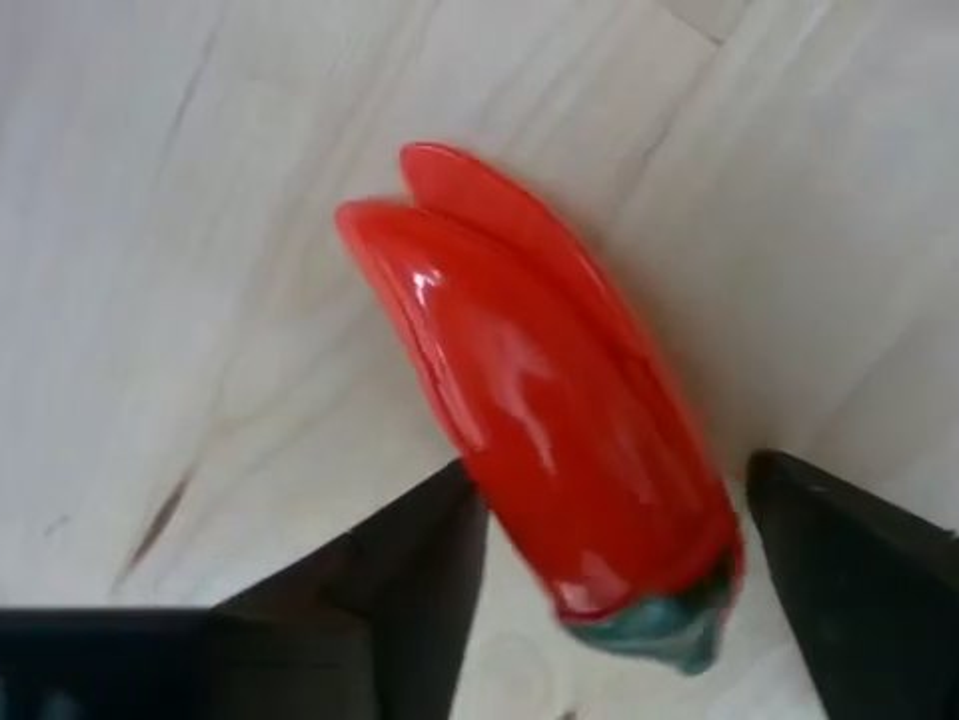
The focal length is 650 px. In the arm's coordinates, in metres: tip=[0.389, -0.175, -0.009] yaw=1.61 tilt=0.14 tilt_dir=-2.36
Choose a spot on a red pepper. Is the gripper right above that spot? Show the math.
Red pepper: pixel (544, 419)
Spot straight below the gripper: (609, 480)
Error right in the image ≈ -0.009 m
Error up in the image ≈ 0.018 m
Image right, in the arm's axes = (cos(yaw), sin(yaw)) = (cos(1.61), sin(1.61)) = (-0.039, 0.999)
Image up, in the arm's axes = (-sin(yaw), cos(yaw)) = (-0.999, -0.039)
Move = error right × image right + error up × image up = -0.009 × (-0.039, 0.999) + 0.018 × (-0.999, -0.039) = (-0.018, -0.010) m
Target = tip + move = (0.389, -0.175) + (-0.018, -0.010) = (0.371, -0.185) m
Length of the move = √((-0.018)² + (-0.010)²) = 0.021 m
Lined up (within 0.02 m)? 0.021 ≥ 0.02, so no
